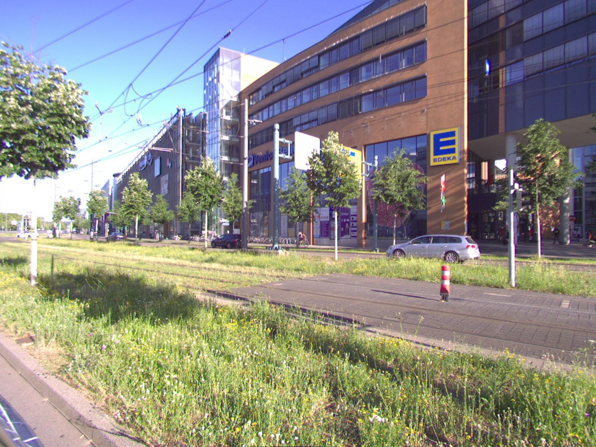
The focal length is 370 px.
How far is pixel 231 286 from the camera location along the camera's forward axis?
11.0 metres

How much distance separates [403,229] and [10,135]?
3223cm

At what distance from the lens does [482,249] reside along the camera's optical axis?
17.7 metres

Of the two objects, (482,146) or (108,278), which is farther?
(482,146)

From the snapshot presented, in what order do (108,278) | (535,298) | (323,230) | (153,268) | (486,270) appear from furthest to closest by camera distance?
1. (323,230)
2. (153,268)
3. (486,270)
4. (108,278)
5. (535,298)

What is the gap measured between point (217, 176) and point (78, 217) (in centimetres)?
3332

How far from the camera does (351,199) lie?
17.4 m

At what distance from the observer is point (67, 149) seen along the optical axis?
28.2 ft

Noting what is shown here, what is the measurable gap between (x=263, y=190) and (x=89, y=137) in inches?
1708

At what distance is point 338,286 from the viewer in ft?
36.3

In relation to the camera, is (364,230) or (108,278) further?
(364,230)

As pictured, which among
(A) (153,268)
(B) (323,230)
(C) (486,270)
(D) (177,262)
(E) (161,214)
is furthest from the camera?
(E) (161,214)

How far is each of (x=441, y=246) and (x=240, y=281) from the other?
36.2 feet

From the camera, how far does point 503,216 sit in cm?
3506

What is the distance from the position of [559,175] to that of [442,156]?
38.7 ft

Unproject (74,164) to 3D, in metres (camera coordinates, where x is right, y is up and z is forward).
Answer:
(-5.80, 1.48, 9.59)

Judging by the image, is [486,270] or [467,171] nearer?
[486,270]

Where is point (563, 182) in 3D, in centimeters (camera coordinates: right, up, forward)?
(1586, 235, 2230)

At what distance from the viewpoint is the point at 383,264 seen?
51.1 ft

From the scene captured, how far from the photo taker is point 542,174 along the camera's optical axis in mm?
22750

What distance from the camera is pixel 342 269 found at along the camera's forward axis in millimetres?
15290

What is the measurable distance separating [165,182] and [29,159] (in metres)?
72.6

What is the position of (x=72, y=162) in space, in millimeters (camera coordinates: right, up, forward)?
(-5910, 1548, 9681)
